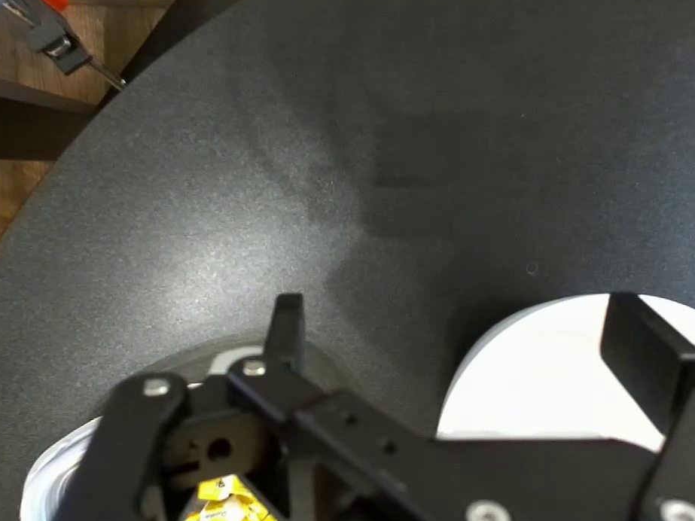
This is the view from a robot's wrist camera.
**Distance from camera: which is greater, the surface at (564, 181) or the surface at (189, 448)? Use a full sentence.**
Between the surface at (564, 181) and the surface at (189, 448), the greater distance from the camera belongs to the surface at (564, 181).

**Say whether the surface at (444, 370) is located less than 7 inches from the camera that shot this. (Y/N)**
N

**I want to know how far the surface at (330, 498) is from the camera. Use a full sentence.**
The z-distance from the camera to the surface at (330, 498) is 3.9 inches.

